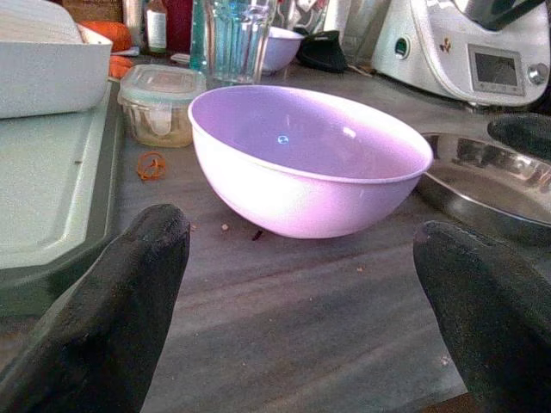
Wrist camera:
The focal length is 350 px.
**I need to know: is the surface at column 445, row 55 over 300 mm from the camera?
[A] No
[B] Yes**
[B]

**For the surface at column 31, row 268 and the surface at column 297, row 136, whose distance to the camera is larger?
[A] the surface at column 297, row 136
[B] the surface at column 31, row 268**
[A]

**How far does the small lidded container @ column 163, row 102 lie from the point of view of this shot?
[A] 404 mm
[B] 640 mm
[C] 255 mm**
[C]

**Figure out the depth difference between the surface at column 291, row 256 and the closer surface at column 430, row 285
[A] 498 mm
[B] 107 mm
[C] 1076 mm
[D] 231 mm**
[B]

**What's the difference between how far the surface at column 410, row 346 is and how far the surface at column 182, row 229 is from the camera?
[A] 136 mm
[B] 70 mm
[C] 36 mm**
[B]

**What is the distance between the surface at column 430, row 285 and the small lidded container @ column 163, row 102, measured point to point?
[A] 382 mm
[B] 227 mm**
[B]

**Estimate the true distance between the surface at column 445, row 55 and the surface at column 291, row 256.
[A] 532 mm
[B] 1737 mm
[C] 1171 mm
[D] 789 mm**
[A]

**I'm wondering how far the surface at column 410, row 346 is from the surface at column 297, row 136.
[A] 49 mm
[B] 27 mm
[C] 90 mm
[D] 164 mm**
[D]

